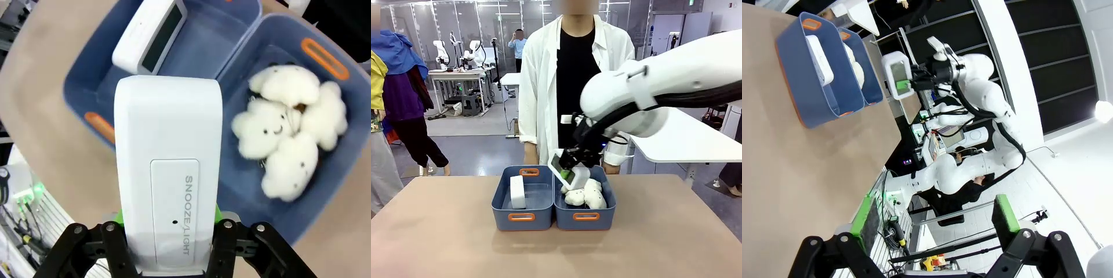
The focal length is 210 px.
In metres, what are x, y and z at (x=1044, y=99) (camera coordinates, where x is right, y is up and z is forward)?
(2.478, 0.906, 3.920)

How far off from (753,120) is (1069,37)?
16.822 ft

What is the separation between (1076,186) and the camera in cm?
259.8

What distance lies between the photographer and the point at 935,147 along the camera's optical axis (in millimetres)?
2765

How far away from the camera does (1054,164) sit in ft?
10.958

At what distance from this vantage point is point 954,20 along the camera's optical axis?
3874 mm

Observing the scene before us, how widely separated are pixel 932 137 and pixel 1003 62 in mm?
2361

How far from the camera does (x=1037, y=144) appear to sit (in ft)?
13.827

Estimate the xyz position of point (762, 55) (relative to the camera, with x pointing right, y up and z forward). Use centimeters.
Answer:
(-35.1, 18.6, 32.3)

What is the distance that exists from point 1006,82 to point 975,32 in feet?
4.064

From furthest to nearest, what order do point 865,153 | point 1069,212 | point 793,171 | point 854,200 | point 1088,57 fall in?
point 1088,57
point 1069,212
point 865,153
point 854,200
point 793,171

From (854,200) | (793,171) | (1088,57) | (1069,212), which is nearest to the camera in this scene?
(793,171)

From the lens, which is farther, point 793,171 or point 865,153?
point 865,153

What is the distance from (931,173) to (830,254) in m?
0.953

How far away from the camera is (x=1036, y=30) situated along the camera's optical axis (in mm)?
3487

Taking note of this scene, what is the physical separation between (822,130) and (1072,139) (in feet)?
15.184

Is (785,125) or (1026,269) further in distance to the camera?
(1026,269)

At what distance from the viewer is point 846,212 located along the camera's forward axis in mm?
479

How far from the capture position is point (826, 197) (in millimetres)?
431

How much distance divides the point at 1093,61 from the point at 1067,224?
12.204 ft

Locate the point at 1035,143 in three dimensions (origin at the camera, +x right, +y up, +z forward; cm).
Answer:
(239.0, -3.9, 422.3)

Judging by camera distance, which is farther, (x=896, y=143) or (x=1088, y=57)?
(x=1088, y=57)

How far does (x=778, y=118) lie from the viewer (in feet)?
1.150
